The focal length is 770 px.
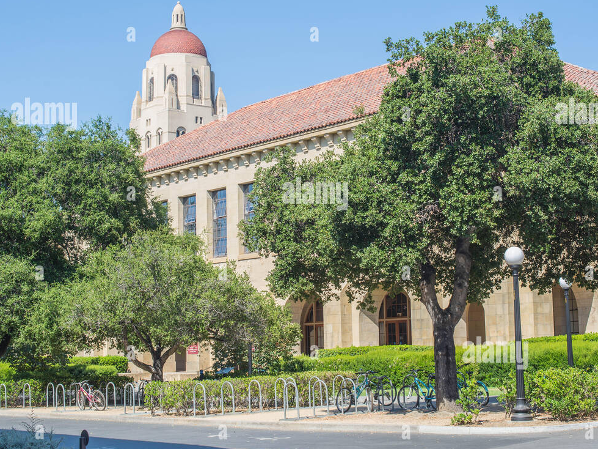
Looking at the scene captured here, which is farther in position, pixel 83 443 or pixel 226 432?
pixel 226 432

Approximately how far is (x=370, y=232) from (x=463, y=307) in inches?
124

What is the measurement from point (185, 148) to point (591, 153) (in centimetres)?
3413

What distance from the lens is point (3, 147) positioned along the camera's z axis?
103 ft

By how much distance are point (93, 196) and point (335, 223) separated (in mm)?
14540

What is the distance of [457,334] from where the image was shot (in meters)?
33.6

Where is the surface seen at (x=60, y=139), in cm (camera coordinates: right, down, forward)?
(-931, -330, 3029)

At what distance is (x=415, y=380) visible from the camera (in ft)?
70.6

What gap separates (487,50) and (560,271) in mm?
6023

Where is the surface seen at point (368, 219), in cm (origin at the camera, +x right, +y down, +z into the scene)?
(157, -10, 1753)

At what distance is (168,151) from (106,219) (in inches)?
799

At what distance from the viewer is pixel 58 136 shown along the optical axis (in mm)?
30571

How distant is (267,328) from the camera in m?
25.4

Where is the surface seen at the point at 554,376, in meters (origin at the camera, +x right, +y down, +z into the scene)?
(5.43, 3.22, 16.26)

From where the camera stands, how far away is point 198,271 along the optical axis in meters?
24.8

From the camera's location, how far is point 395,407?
2206 centimetres

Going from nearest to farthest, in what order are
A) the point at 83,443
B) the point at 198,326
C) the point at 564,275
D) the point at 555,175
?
the point at 83,443
the point at 555,175
the point at 564,275
the point at 198,326

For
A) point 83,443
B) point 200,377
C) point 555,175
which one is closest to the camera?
point 83,443

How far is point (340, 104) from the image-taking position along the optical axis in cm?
3860

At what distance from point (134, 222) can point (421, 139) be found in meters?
16.9

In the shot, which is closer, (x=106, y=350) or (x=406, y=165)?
(x=406, y=165)

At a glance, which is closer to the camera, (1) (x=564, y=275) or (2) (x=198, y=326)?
(1) (x=564, y=275)

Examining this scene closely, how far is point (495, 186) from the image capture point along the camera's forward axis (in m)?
17.1
